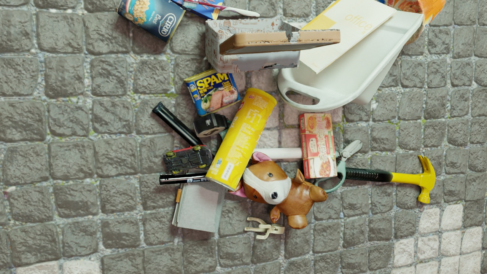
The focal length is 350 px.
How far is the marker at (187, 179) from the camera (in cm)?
74.4
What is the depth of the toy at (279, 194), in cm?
78.9
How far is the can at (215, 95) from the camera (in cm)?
74.3
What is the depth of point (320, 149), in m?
0.814
